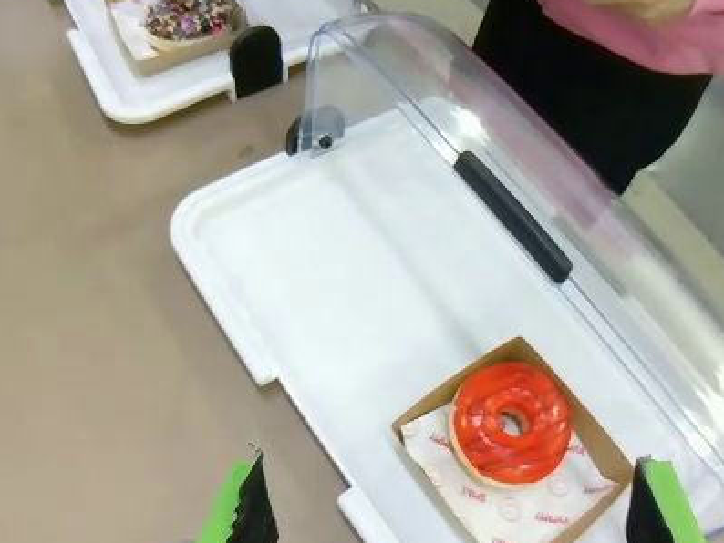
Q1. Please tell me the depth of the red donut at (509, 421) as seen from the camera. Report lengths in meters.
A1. about 0.468 meters

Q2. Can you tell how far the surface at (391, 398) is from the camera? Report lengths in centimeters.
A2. about 49.4 centimeters

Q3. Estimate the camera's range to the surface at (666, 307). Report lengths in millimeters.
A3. about 350 millimeters

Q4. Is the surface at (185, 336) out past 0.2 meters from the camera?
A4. yes

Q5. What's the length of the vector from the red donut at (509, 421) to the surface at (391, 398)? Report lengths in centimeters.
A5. about 9.1 centimeters

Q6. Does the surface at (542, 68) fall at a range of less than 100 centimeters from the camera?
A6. yes

